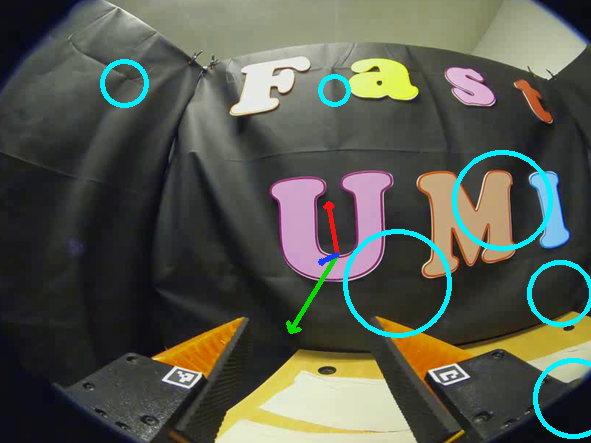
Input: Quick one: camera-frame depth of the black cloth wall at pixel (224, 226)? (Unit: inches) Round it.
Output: about 27 in
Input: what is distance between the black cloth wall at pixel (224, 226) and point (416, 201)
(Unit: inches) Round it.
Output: about 22 in
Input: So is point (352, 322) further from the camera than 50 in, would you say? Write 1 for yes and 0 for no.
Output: 0
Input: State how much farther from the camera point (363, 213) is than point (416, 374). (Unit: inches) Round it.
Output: about 20 in
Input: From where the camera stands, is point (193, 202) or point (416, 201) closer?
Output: point (416, 201)
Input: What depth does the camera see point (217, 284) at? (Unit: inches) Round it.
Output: about 27 in
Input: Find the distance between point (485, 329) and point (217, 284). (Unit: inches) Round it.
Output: about 35 in
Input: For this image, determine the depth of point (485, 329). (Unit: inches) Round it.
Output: about 19 in
